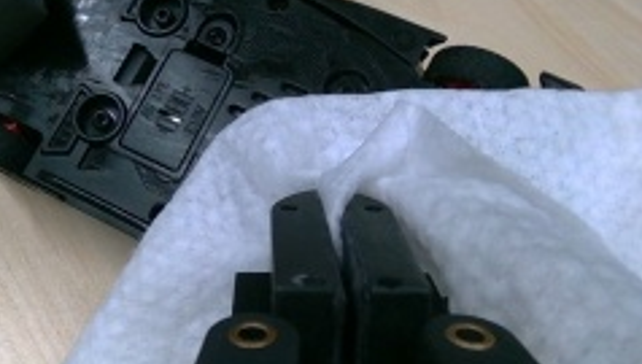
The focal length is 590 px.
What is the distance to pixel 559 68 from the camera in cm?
18.5

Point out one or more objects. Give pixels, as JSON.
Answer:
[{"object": "white wipe", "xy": [562, 227]}]

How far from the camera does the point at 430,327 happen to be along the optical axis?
0.070m

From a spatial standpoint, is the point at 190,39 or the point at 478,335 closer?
the point at 478,335

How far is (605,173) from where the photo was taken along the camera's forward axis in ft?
0.452

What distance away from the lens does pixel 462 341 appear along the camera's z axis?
0.068 metres

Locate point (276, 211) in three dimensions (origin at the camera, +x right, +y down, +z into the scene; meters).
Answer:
(-0.007, 0.005, 0.093)

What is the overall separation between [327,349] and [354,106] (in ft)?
0.182

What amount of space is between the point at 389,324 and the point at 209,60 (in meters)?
0.087

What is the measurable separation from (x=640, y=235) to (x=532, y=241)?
49 millimetres

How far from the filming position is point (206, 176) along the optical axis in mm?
107

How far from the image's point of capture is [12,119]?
0.130 metres

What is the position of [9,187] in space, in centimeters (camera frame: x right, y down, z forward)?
(-8.2, 0.1, 14.8)

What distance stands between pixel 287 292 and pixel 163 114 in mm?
76

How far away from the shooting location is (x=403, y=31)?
0.413 feet

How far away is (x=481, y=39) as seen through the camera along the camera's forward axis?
19.1cm

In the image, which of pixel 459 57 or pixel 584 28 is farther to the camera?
pixel 584 28

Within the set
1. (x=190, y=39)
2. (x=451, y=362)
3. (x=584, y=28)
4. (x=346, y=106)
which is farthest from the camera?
(x=584, y=28)
